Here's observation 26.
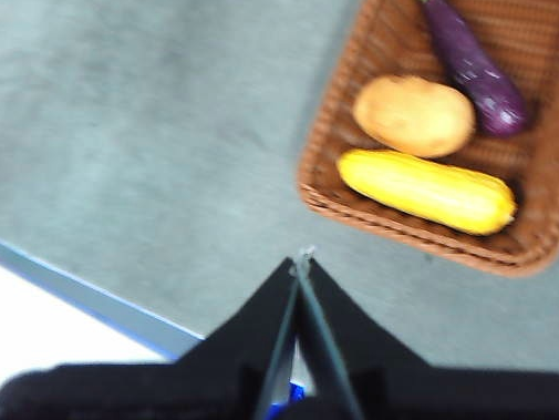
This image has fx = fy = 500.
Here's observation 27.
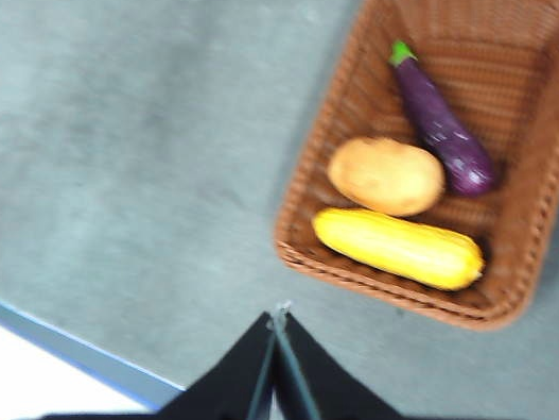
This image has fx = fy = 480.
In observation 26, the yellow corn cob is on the right.
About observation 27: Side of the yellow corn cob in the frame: right.
